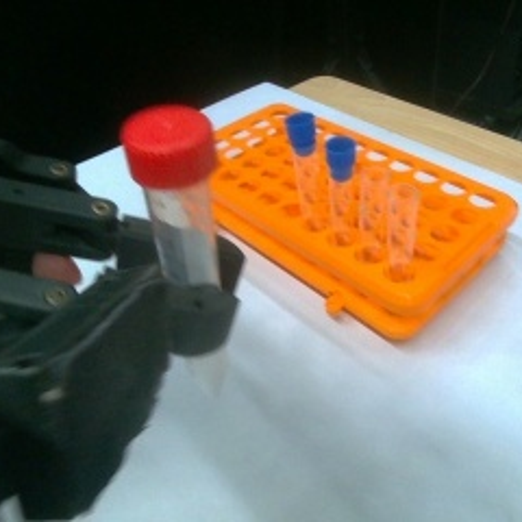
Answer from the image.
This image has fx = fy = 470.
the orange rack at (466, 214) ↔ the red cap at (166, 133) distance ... 0.236 m.
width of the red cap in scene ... 0.019 m.
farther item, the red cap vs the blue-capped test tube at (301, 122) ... The blue-capped test tube.
